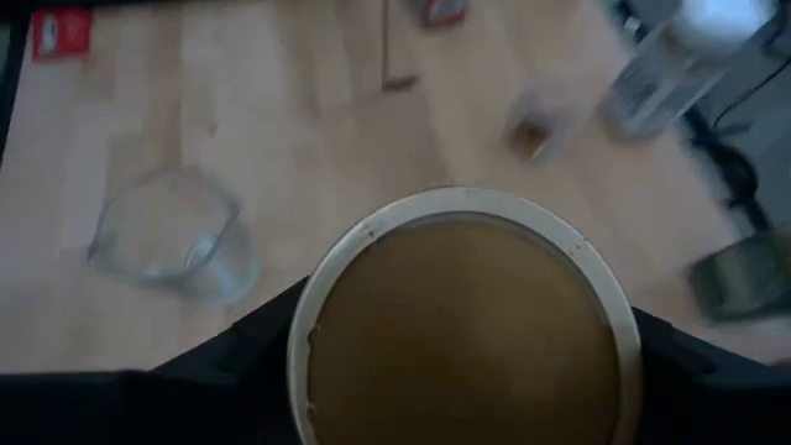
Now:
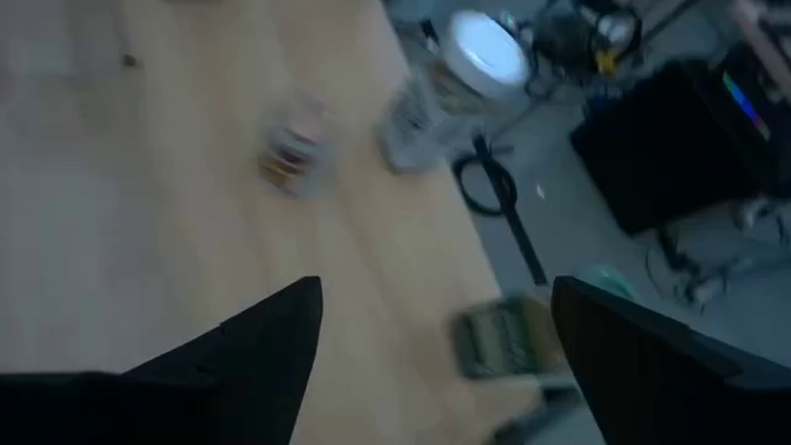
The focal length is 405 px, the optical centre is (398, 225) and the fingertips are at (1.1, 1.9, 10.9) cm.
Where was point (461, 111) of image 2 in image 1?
[703, 70]
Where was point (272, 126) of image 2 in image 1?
[525, 106]
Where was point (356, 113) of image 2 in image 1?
[584, 94]
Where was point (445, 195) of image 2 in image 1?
[676, 159]
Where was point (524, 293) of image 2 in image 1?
[771, 231]
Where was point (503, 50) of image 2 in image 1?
[739, 4]
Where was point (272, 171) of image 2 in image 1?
[521, 142]
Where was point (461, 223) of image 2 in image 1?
[691, 182]
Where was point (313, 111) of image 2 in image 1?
[556, 88]
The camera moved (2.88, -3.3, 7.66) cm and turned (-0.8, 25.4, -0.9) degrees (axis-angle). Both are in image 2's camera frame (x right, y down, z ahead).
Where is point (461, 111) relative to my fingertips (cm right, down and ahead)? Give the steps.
Match in image 1: (703, 70)
Lens distortion: small, but the shift is too small to rely on once the turn is undone
Estimated depth ≈ 23.0 cm
Right of the camera = (x - centre x) × depth / focal length = (461 - 398) × 23.0 / 405 = 3.6 cm
Down from the camera = (y - centre y) × depth / focal length = (111 - 225) × 23.0 / 405 = -6.5 cm
From the fingertips = (right, down, depth) - fingertips = (3.6, -6.5, 23.0) - (1.1, 1.9, 10.9) = (2.5, -8.4, 12.1) cm
Between the fingers? no
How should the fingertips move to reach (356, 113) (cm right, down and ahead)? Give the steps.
Match in image 1: (584, 94)
Lens distortion: small
With the camera's turn undone = (584, 94) rotated by (0.8, -25.4, 0.9) degrees = (395, 101)
Parallax in x = 395 - 356 = 39 px
Pixels from centre = 395 - 398 = -3 px
Depth = (focal length × move right - pixels from centre × move ahead) / parallax = (405 × 2.88 - (-3) × 7.66) / 39 = (1166.4 - (-22.98)) / 39 = 1189.38 / 39 = 30.5 cm
Right of the camera = (x - centre x) × depth / focal length = (356 - 398) × 30.5 / 405 = -3.2 cm
Down from the camera = (y - centre y) × depth / focal length = (113 - 225) × 30.5 / 405 = -8.4 cm
From the fingertips = (right, down, depth) - fingertips = (-3.2, -8.4, 30.5) - (1.1, 1.9, 10.9) = (-4.3, -10.3, 19.6) cm
Between the fingers? no
